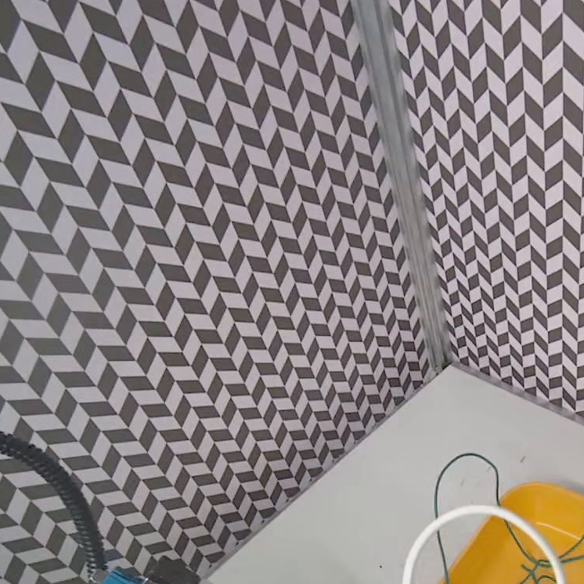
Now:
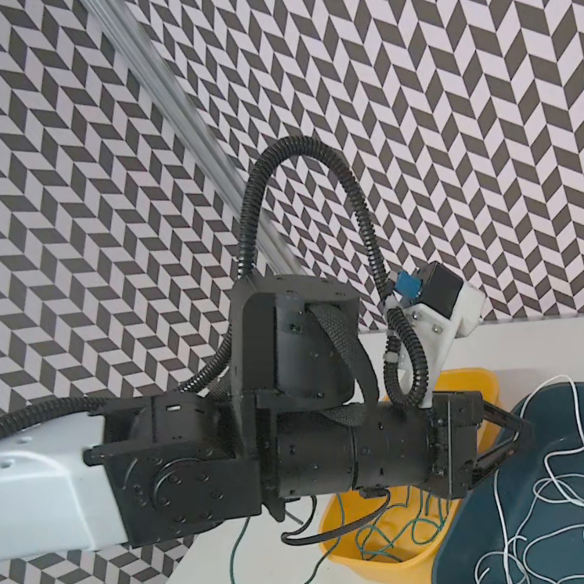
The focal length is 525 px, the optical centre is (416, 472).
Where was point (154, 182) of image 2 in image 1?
[320, 174]
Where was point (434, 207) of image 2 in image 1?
out of view
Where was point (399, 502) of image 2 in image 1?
out of view
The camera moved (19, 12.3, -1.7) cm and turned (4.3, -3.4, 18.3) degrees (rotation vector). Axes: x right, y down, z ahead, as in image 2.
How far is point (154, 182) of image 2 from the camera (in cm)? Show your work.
Match in image 1: (320, 174)
Lens distortion: small, but non-square pixels can throw off triangulation
Depth ~ 75.2 cm
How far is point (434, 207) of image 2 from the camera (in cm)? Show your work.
Match in image 1: out of view, so can't triangulate
Depth ~ 67.6 cm
